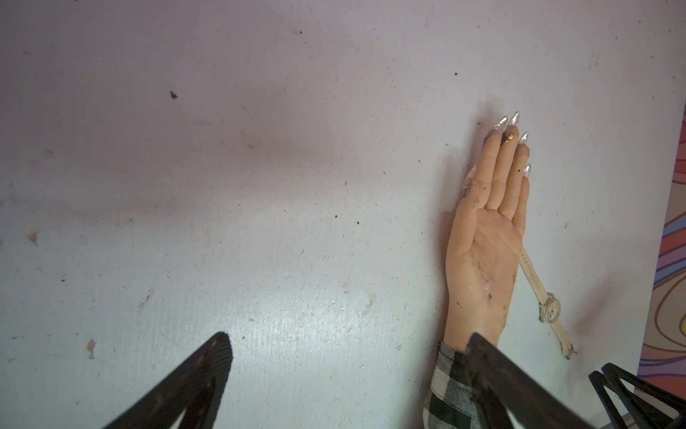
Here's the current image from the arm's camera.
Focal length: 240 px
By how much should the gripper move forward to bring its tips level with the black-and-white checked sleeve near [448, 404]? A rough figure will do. 5 cm
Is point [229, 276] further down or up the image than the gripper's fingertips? up
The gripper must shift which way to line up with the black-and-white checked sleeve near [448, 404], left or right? right
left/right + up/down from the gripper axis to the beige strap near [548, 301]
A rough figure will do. 26 cm right; 15 cm down
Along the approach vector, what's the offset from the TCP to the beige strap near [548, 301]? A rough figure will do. 16 cm
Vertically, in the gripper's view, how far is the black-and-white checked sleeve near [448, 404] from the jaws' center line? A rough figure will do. 14 cm down
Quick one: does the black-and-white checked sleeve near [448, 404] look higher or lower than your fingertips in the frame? lower
